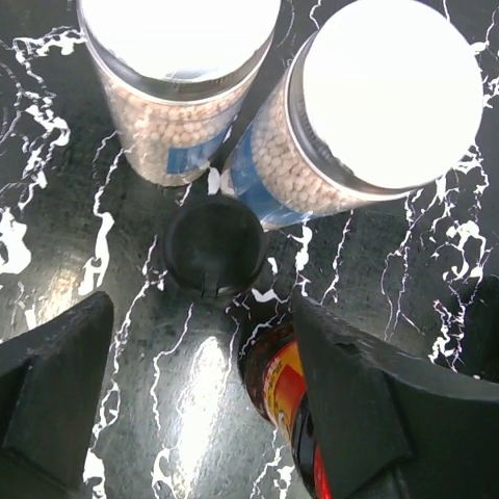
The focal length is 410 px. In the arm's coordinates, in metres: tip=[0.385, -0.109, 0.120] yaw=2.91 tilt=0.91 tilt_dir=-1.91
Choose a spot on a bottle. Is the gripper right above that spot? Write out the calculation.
Bottle: at (371, 113)
Where the gripper would land: (203, 304)
Error right in the image ≈ 0.042 m
Error up in the image ≈ 0.058 m
Image right, in the arm's axes = (cos(yaw), sin(yaw)) = (cos(2.91), sin(2.91)) = (-0.973, 0.230)
Image up, in the arm's axes = (-sin(yaw), cos(yaw)) = (-0.230, -0.973)
Move = error right × image right + error up × image up = 0.042 × (-0.973, 0.230) + 0.058 × (-0.230, -0.973) = (-0.054, -0.047) m
Goal = tip + move = (0.385, -0.109) + (-0.054, -0.047) = (0.331, -0.156) m
Length of the move = √((-0.054)² + (-0.047)²) = 0.072 m
Lined up (within 0.02 m)? 0.072 ≥ 0.02, so no
